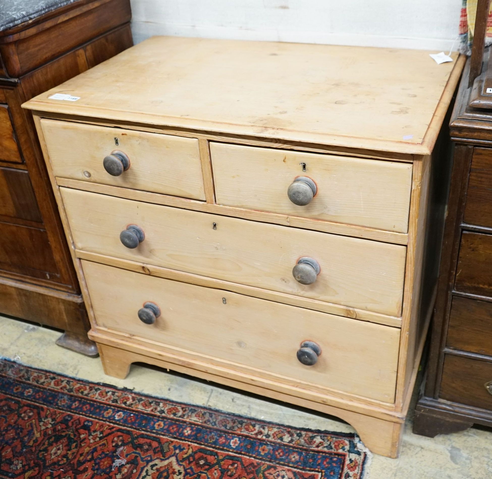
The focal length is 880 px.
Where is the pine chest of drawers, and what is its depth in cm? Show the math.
Pixel: (257, 214)
Edge pixels: (50, 90), (428, 318)
Span in pixels = √((428 − 50)² + (318 − 90)²) = 441 px
True span ≈ 97.5 cm
Depth = focal length × true span / span in pixels = 880 × 97.5 / 441 = 194.6 cm
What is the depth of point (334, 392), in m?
2.054
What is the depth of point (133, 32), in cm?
240.6
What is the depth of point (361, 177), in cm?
174.0
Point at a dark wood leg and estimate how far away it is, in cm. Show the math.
Pixel: (437, 423)
Edge pixels: (413, 421), (472, 425)
Span in pixels = √((472 − 413)² + (425 − 421)²) = 59 px
True span ≈ 13.9 cm
Depth = focal length × true span / span in pixels = 880 × 13.9 / 59 = 207.3 cm
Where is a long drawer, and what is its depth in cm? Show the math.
Pixel: (242, 249)
Edge pixels: (68, 215), (402, 284)
Span in pixels = √((402 − 68)² + (284 − 215)²) = 341 px
True span ≈ 75.5 cm
Depth = focal length × true span / span in pixels = 880 × 75.5 / 341 = 194.8 cm
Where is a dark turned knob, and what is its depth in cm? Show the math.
Pixel: (301, 190)
Edge pixels: (293, 202), (311, 179)
Span in pixels = √((311 − 293)² + (202 − 179)²) = 29 px
True span ≈ 5.9 cm
Depth = focal length × true span / span in pixels = 880 × 5.9 / 29 = 179.0 cm
